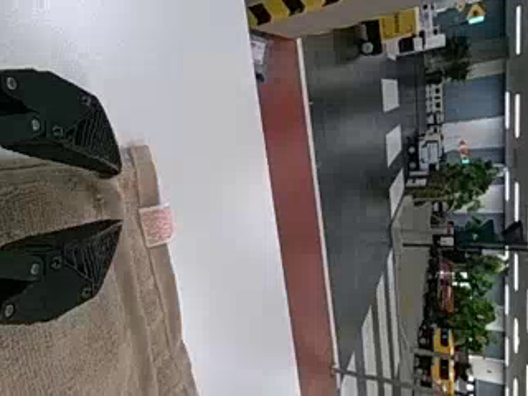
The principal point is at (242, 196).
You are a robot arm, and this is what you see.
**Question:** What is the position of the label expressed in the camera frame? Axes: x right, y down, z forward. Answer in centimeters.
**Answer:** (-5.8, 2.0, 24.4)

